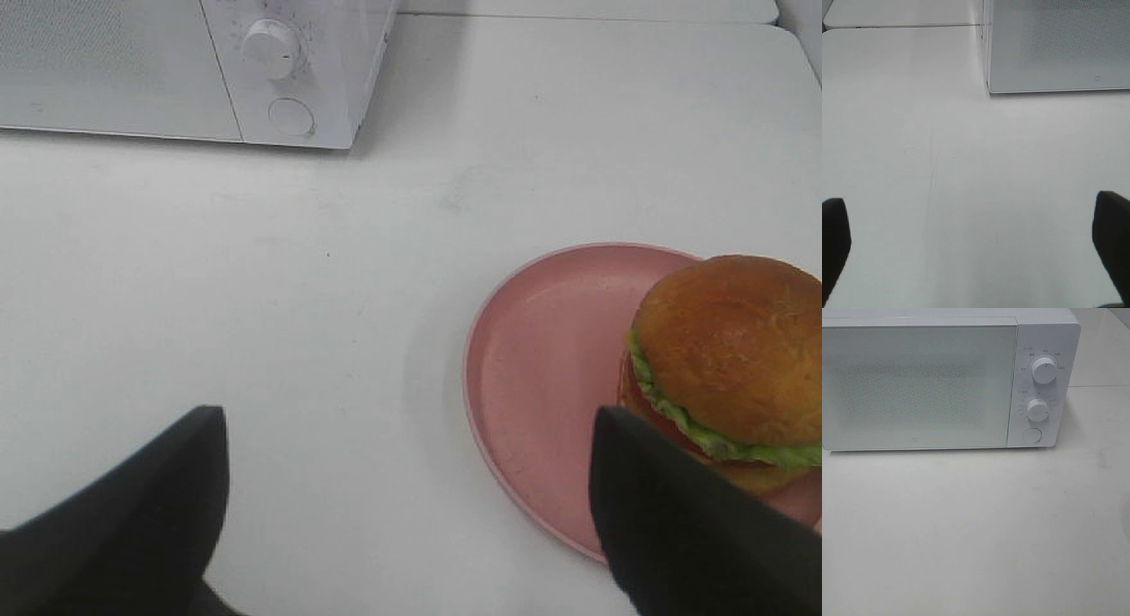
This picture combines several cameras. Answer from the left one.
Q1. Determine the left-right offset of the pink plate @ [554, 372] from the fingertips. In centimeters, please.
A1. 9.2cm right

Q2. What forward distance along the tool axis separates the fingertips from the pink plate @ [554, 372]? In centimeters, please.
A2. About 24.2cm

